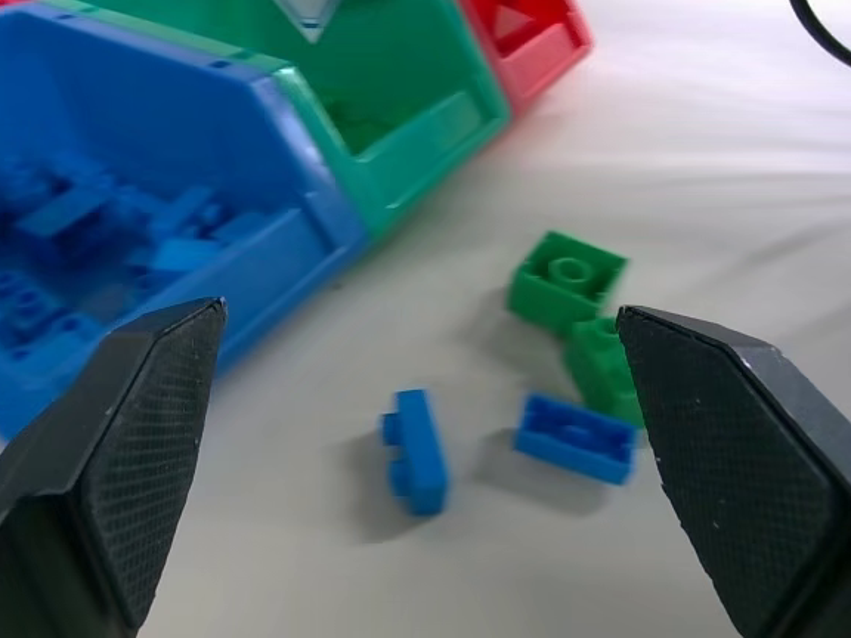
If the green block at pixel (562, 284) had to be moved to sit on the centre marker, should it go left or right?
left
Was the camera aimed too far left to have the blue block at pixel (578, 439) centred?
yes
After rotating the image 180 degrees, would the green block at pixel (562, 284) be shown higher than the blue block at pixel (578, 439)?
no
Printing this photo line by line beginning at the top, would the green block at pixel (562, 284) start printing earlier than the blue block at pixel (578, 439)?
yes
